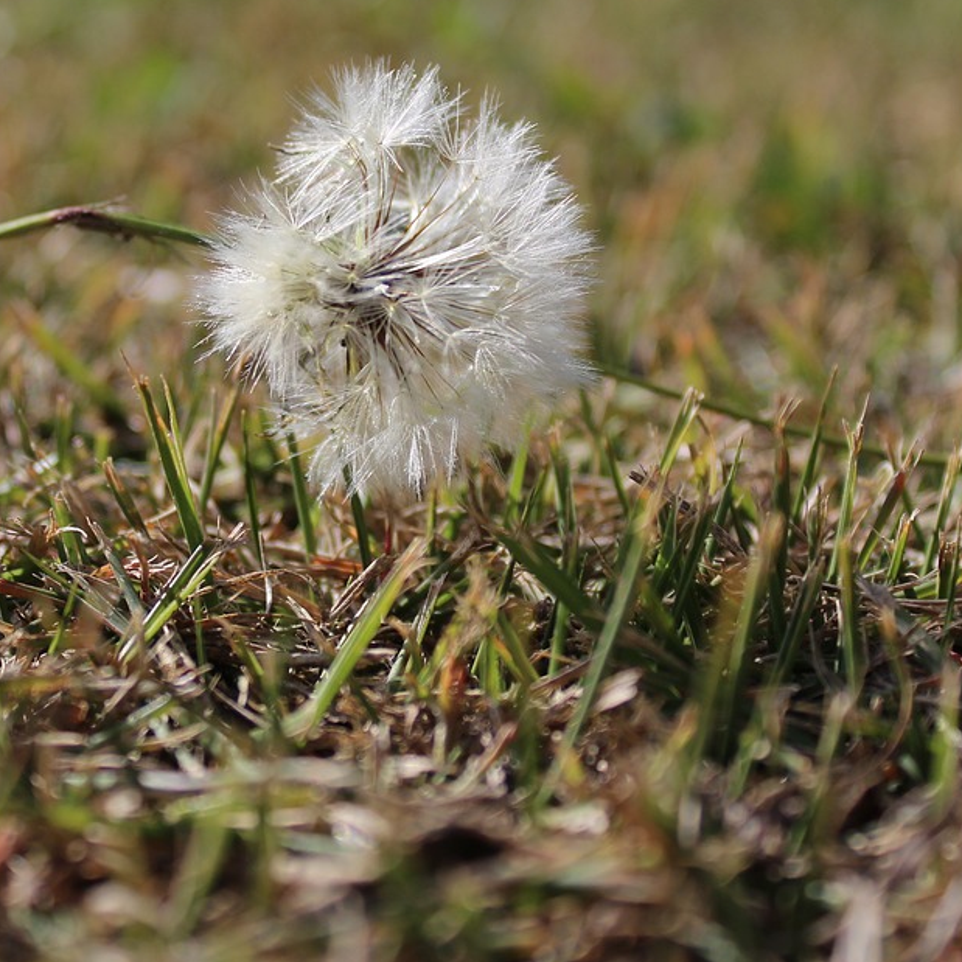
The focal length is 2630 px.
estimated width of the white dandelion puff @ (403,280):
3.2 cm
